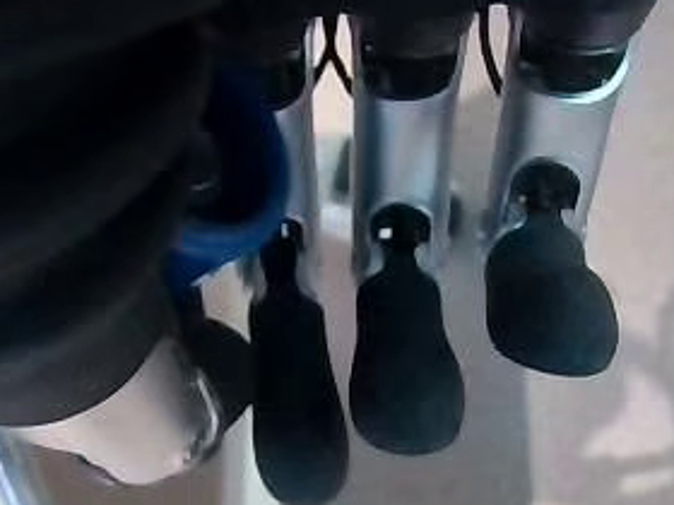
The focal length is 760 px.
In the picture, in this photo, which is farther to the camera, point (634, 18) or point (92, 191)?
point (634, 18)

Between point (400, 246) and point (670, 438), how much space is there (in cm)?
41.9

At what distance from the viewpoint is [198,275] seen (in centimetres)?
11.1

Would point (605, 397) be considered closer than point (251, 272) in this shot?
No

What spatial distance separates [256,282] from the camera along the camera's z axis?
0.130 meters

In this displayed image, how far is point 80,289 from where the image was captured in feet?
0.223

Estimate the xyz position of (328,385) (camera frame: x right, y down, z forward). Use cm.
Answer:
(-0.1, 2.2, 12.4)

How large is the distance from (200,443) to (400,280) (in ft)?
0.145

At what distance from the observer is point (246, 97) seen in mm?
113

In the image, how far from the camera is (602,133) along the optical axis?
13.3 centimetres

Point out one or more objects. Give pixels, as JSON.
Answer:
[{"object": "blue grip", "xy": [234, 203]}]

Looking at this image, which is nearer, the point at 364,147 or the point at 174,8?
the point at 174,8

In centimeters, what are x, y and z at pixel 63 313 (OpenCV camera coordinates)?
(-2.5, 0.5, 6.8)

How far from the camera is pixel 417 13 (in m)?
0.096

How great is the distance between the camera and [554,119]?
128 mm

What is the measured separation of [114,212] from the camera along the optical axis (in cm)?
6.4

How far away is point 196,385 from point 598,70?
2.98 inches
